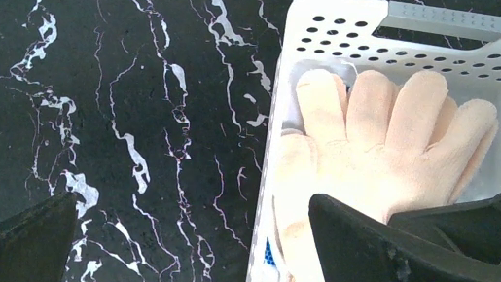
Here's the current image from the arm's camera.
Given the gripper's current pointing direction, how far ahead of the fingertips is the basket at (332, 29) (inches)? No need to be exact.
6

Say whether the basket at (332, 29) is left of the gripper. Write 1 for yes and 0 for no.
0

